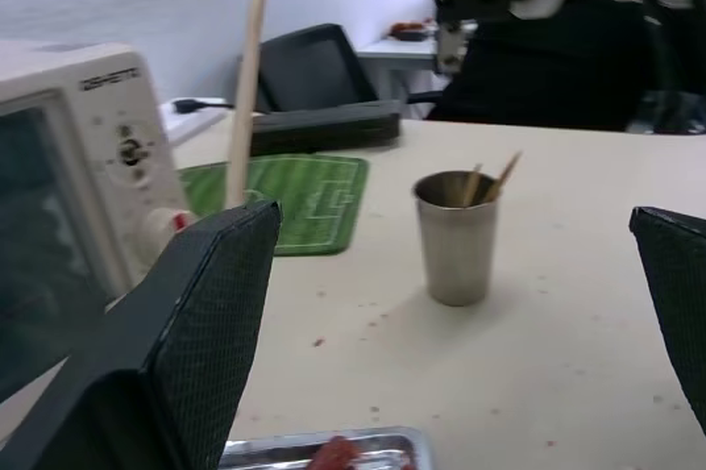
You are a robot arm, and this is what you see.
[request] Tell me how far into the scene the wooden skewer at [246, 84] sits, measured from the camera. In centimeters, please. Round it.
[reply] 19 cm
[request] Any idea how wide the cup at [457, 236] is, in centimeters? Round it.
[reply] 5 cm
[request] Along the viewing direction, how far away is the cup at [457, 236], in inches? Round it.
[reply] 14 in
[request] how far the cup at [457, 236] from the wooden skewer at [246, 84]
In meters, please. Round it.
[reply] 0.20 m
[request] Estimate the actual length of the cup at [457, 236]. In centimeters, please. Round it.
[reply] 10 cm
